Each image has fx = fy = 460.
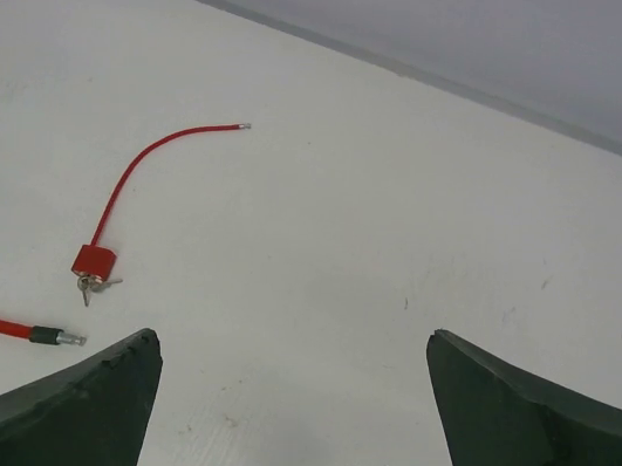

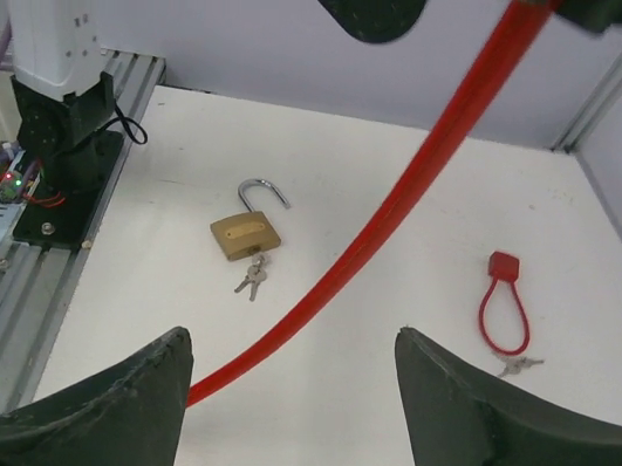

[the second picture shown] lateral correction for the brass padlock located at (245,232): left
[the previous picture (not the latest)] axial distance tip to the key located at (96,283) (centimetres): 21
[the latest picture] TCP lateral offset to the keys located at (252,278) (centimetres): left by 5
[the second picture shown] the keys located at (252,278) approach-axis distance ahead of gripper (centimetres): 24
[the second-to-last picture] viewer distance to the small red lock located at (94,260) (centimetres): 46
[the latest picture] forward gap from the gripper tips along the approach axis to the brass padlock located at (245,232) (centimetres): 29
